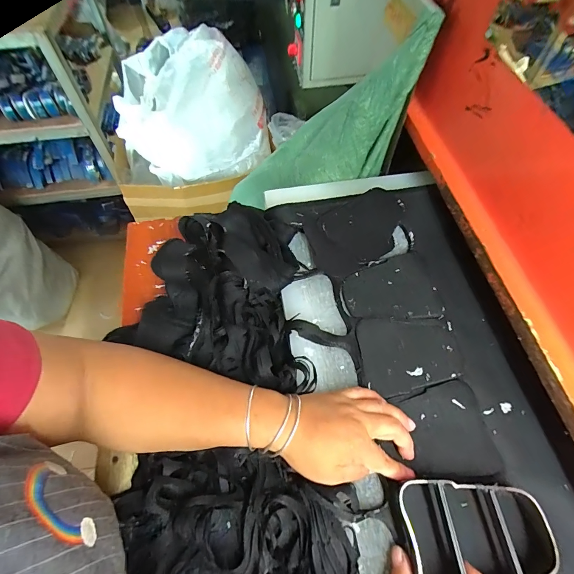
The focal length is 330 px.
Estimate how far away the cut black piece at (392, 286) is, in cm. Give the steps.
Endpoints: (342, 296), (436, 290)
True span ~ 13.0 cm
Span in pixels = sqrt((436 - 342)**2 + (296 - 290)**2) = 94 px
Distance = focal length * true span / span in pixels = 330 * 13.0 / 94 = 45.6 cm
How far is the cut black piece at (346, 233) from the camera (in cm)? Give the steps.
Endpoints: (310, 250), (402, 211)
True span ~ 15.1 cm
Span in pixels = sqrt((402 - 310)**2 + (250 - 211)**2) = 100 px
Distance = focal length * true span / span in pixels = 330 * 15.1 / 100 = 49.8 cm
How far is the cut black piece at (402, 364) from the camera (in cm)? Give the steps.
Endpoints: (361, 358), (461, 358)
True span ~ 12.5 cm
Span in pixels = 461 - 361 = 100 px
Distance = focal length * true span / span in pixels = 330 * 12.5 / 100 = 41.2 cm
